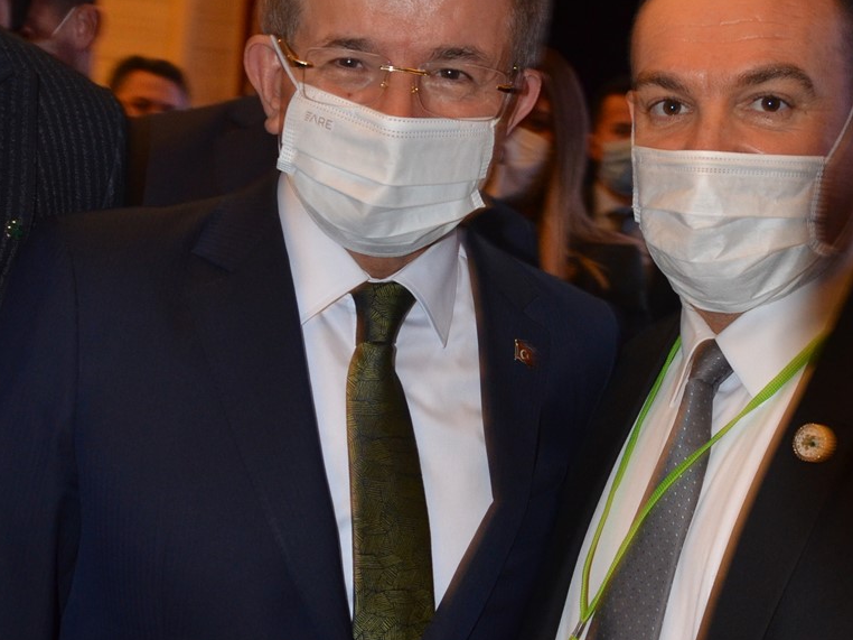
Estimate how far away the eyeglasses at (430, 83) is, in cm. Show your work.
Edges: (277, 55), (523, 91)
Physical size ≈ 17.1 cm
Size in pixels = √((523 − 277)² + (91 − 55)²) = 249 px
Focal length ≈ 1390 px
Distance = focal length × physical size ÷ size in pixels = 1390 × 17.1 ÷ 249 = 95.5 cm
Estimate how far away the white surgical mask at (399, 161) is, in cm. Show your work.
Edges: (277, 158), (480, 197)
Physical size ≈ 13.9 cm
Size in pixels = √((480 − 277)² + (197 − 158)²) = 207 px
Distance = focal length × physical size ÷ size in pixels = 1390 × 13.9 ÷ 207 = 93.3 cm
